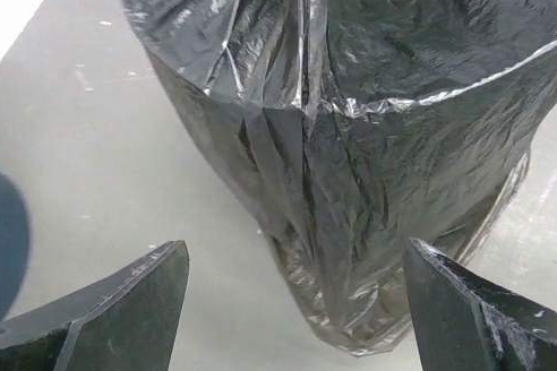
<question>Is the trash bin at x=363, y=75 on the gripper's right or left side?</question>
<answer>Right.</answer>
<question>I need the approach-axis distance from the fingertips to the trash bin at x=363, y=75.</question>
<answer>~48 mm.</answer>
